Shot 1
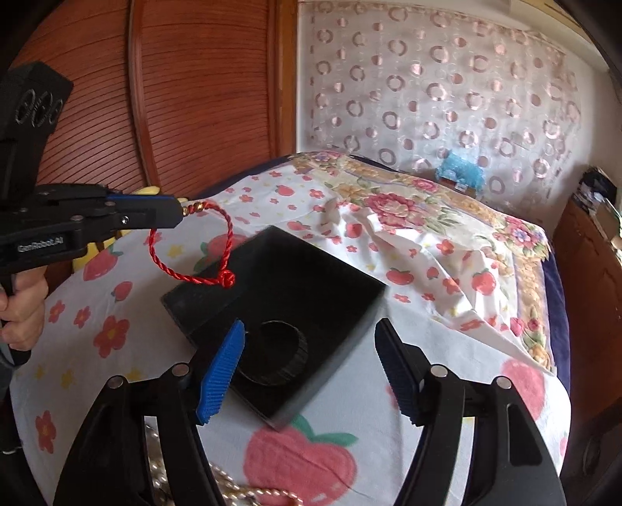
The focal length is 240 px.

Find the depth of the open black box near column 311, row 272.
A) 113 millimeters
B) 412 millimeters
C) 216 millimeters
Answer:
C)
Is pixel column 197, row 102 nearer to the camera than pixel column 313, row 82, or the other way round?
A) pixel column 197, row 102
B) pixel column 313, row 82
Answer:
A)
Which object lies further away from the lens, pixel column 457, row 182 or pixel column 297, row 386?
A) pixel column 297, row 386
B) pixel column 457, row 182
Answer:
B)
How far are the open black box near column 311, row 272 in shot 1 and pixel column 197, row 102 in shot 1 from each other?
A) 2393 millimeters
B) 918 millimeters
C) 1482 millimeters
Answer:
B)
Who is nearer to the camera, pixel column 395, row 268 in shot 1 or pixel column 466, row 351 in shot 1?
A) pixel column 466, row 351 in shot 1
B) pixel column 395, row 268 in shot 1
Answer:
A)
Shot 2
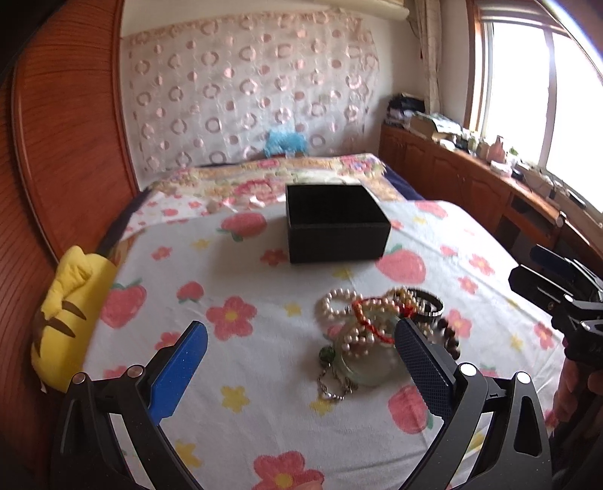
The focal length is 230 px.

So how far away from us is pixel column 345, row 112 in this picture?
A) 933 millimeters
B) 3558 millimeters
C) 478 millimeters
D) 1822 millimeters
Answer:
D)
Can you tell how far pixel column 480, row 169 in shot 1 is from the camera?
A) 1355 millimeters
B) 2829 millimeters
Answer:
A)
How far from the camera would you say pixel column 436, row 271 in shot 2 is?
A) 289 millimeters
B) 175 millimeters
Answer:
A)
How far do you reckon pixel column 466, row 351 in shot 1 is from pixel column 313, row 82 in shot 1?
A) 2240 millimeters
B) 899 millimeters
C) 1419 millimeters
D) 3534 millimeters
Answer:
A)
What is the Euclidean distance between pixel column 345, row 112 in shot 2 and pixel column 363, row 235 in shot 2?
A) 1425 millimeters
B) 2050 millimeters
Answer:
B)
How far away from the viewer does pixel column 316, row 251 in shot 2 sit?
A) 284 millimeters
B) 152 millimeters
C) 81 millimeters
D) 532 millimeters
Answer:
A)
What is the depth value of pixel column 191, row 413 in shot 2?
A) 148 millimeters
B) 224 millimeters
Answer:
A)
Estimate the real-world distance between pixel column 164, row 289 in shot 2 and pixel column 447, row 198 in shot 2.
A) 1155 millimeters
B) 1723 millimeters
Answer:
B)
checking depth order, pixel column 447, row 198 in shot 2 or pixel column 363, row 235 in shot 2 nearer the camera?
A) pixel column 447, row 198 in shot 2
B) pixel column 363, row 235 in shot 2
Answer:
B)
